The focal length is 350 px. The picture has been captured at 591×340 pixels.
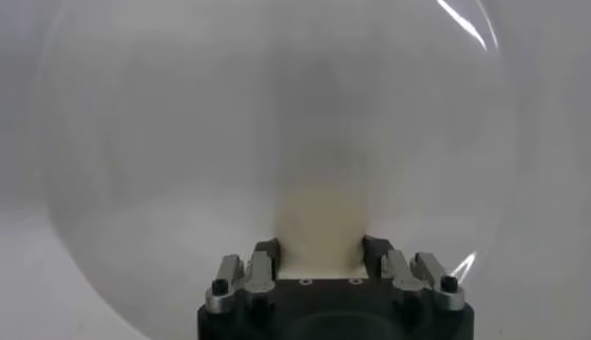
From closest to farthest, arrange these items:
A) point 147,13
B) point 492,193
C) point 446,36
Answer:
point 147,13
point 446,36
point 492,193

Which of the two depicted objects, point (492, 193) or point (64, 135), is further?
point (492, 193)

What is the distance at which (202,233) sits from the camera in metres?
0.241

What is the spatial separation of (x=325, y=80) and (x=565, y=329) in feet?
1.018

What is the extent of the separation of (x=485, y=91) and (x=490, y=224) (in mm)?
106

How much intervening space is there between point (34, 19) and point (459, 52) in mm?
280

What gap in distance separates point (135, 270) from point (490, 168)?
0.269 m

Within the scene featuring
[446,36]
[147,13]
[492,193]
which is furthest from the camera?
[492,193]

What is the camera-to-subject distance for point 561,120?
0.924 feet

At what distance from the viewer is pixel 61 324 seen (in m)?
0.232

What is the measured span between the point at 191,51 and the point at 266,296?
15.8 cm

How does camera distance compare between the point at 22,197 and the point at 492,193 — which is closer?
the point at 22,197

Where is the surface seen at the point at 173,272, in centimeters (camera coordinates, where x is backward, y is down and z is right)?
(-23.7, 6.9, -8.2)

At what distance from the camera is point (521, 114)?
0.902 ft

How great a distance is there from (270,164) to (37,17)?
0.553 feet

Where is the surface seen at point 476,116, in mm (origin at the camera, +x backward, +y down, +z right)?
(-255, -40, 136)

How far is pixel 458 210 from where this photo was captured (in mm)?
268

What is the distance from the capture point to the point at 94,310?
0.235m

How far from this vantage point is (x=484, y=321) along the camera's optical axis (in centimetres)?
28.7

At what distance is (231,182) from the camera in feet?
0.782

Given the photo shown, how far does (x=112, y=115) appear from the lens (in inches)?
8.63

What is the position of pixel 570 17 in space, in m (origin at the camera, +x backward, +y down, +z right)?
(-0.274, -0.125, 0.226)
